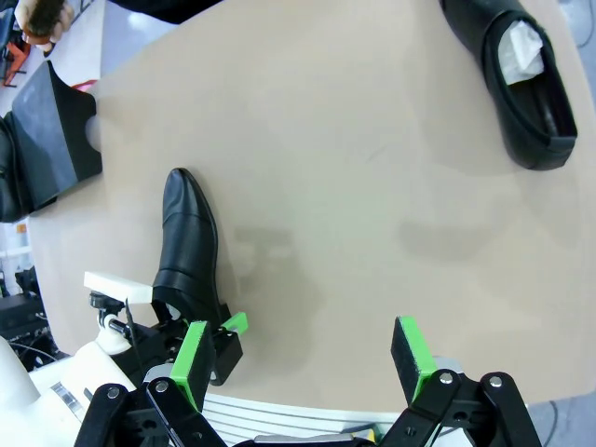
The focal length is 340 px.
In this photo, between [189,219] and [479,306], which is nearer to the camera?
[479,306]

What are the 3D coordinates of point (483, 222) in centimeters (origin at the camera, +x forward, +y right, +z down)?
(31.4, 19.3, -0.8)

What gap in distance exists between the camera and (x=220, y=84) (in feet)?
1.39

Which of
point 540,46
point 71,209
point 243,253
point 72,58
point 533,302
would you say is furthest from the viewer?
point 72,58

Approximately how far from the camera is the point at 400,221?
351 millimetres

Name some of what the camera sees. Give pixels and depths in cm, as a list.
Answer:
- stand (51, 130): 48.2 cm

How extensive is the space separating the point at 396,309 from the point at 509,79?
270 mm

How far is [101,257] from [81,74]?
2.23 meters

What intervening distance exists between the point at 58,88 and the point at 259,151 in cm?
40.9

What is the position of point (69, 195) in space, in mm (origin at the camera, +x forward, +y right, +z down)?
(612, -494, -74)

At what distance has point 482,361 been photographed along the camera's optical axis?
1.072ft

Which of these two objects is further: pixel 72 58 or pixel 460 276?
pixel 72 58

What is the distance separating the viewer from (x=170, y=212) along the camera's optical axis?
1.434ft

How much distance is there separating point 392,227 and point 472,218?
8.8 cm

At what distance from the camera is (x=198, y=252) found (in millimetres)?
417

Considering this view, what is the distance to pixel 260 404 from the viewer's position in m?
0.64

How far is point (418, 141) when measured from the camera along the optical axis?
0.33m

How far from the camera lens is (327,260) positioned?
391 mm
